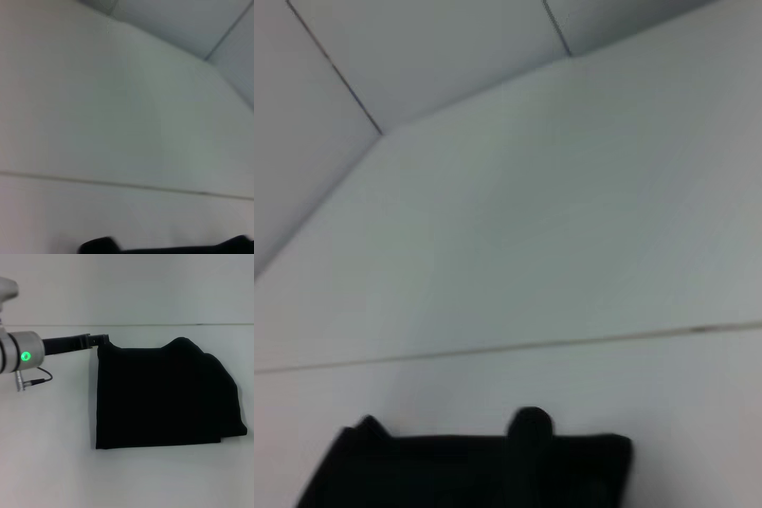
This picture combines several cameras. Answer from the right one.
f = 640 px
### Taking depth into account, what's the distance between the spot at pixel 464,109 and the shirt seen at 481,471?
74.5 centimeters

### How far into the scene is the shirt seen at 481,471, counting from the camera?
40.3 centimeters

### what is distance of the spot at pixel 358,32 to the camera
104.2 centimeters

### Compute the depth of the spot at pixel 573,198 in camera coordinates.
63.3 centimeters

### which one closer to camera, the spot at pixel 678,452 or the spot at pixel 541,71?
The spot at pixel 678,452

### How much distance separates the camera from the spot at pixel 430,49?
102.7 centimeters

